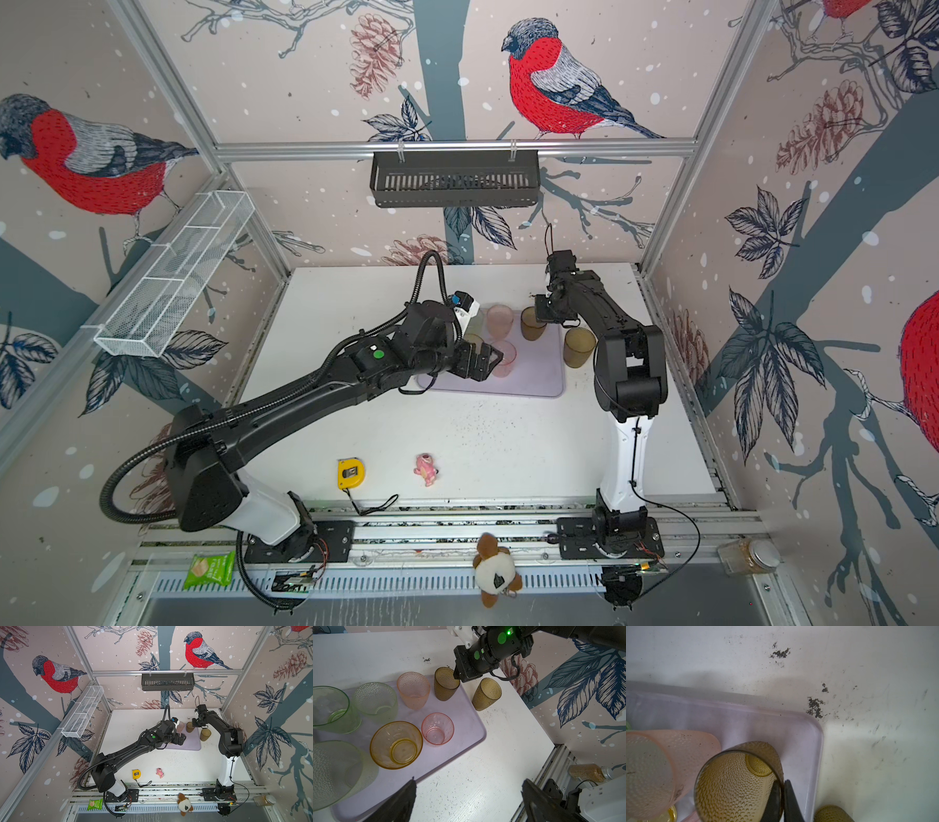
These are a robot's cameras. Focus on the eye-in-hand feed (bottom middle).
How far to the left or right of where the gripper is pointing is the lavender tray at (465, 720) in centimeters?
Answer: 0.7cm left
How far does the lavender tray at (465, 720) lie from the point of view of this shot in centimeters?
Answer: approximately 37.8cm
